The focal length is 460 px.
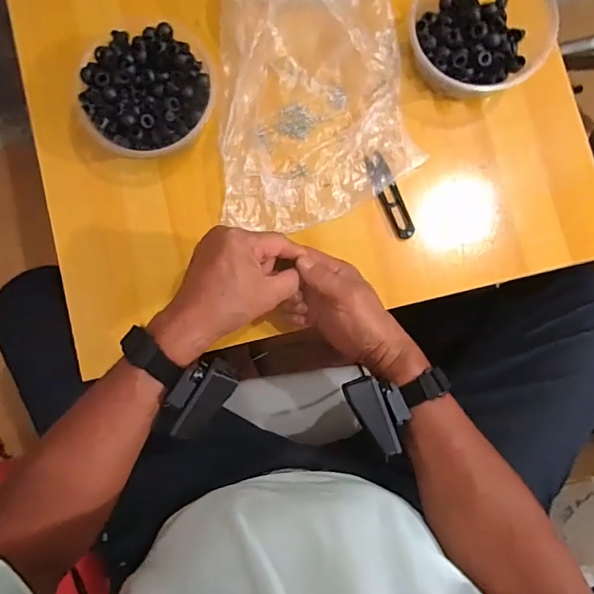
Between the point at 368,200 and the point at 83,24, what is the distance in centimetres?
38.9

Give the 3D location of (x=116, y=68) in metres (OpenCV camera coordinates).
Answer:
(-0.186, -0.235, 0.464)

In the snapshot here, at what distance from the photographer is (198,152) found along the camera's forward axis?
1.672ft

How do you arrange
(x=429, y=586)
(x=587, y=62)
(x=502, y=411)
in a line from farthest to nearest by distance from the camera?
(x=587, y=62), (x=502, y=411), (x=429, y=586)

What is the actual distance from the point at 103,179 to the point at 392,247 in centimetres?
33.1

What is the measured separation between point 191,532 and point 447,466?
0.705ft

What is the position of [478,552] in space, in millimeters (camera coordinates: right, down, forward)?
(138, 197, 366)

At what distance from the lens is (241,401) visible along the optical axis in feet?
1.960

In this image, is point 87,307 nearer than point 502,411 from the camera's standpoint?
Yes

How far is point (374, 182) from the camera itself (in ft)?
1.678

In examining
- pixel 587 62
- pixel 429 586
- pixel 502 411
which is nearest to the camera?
pixel 429 586

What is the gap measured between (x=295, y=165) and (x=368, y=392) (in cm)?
26.0

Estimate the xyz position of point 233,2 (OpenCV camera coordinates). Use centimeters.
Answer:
(-6.8, -30.7, 48.0)

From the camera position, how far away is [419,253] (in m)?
0.517

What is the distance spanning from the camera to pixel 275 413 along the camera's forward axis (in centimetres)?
59.9

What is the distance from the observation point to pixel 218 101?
0.507m

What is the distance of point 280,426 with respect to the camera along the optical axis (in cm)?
59.4

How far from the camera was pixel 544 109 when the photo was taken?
1.755 ft

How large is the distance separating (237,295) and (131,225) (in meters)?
0.197

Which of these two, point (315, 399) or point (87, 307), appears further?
point (315, 399)

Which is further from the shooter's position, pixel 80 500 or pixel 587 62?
pixel 587 62

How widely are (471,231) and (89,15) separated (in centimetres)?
50.4

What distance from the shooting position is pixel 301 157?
0.516 meters
